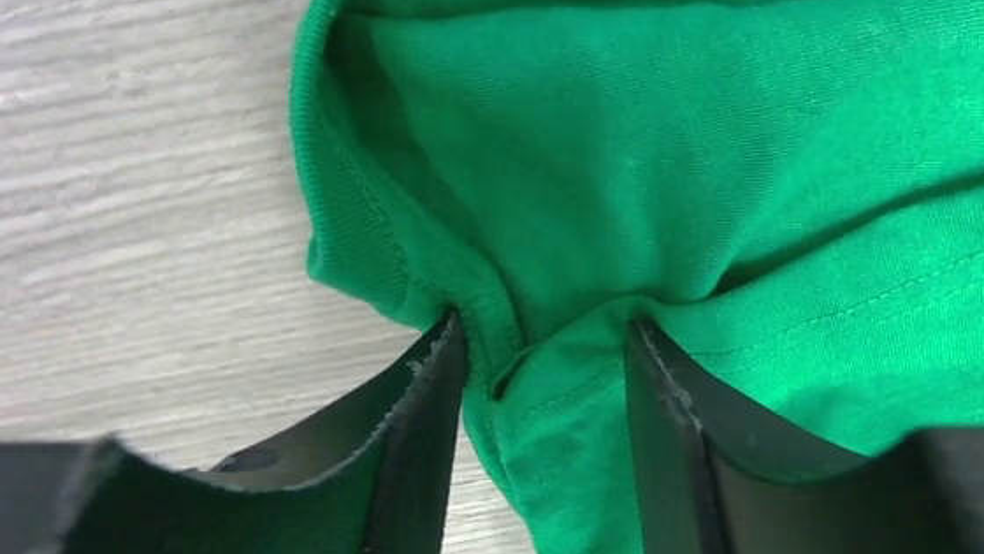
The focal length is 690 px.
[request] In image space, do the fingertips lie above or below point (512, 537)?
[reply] Above.
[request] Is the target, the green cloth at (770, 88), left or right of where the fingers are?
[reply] Right.
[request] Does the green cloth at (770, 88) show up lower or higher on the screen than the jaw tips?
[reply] Higher.
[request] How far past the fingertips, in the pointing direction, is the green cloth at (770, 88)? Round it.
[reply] 0.01 m.
